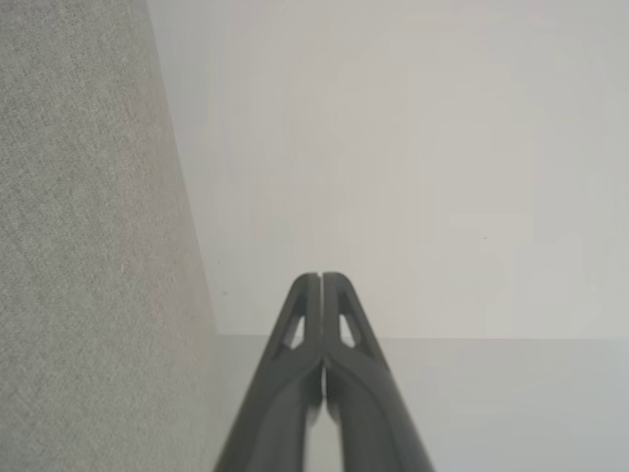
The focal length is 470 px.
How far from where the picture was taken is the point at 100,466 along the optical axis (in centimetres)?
26.7

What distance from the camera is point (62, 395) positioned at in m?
0.229

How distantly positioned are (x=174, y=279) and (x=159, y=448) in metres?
0.128

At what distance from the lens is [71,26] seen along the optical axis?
231mm

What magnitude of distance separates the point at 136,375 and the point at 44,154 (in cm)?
16.4

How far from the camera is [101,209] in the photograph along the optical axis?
261mm

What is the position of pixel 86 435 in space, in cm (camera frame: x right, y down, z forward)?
(-12.0, 10.5, 25.1)

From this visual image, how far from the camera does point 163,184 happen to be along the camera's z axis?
1.196 ft

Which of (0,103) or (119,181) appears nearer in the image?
(0,103)

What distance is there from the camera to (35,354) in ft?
0.682

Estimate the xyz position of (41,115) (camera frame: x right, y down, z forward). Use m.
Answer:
(-0.123, -0.054, 0.207)

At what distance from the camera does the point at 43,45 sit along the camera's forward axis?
0.208m

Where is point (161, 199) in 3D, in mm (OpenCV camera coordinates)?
(-117, -28, 359)

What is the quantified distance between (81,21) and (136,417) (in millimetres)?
245

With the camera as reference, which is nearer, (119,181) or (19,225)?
(19,225)

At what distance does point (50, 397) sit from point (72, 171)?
0.355 feet

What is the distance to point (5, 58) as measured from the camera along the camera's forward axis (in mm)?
184

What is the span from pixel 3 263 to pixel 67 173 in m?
0.059

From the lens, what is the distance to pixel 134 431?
0.309m

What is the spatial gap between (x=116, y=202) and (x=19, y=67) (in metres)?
0.100
